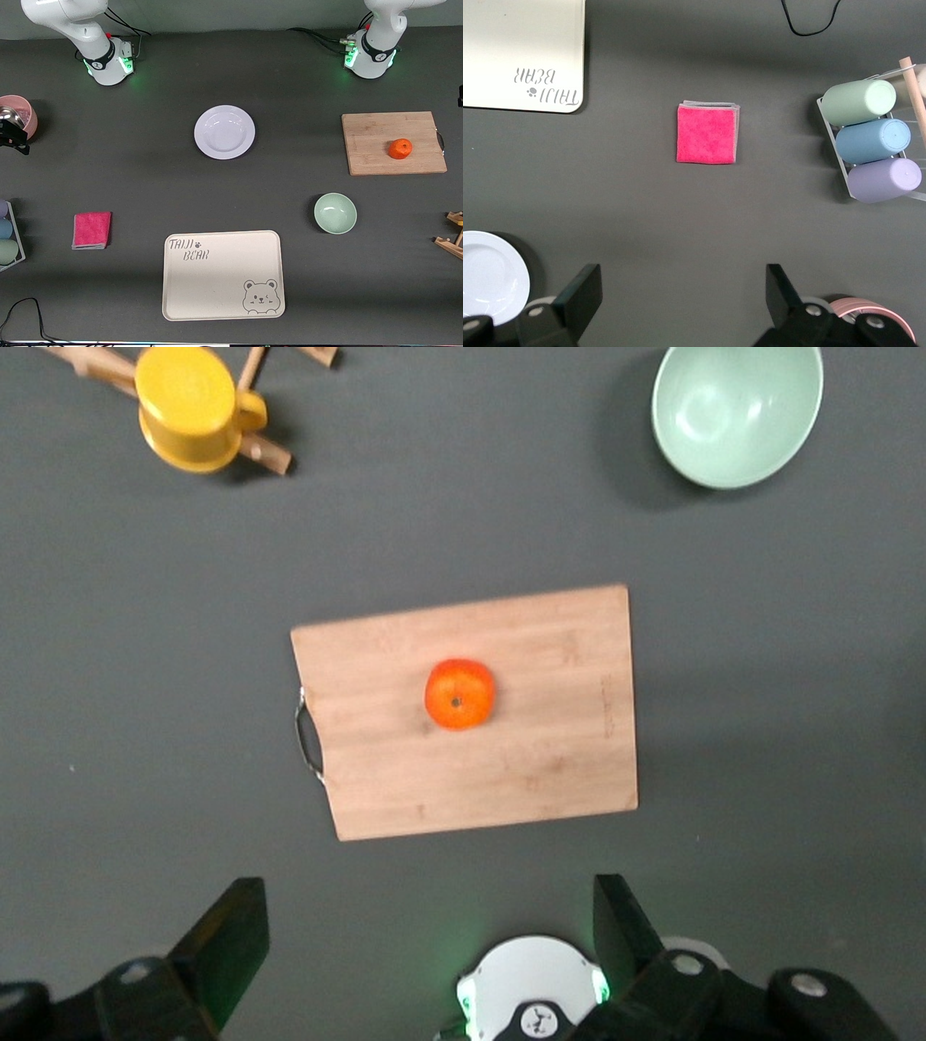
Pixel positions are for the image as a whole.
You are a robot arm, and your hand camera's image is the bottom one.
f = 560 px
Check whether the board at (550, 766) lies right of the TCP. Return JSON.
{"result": true}
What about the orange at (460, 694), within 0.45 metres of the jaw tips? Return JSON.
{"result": true}
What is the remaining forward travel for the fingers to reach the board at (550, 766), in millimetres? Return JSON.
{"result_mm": 425}
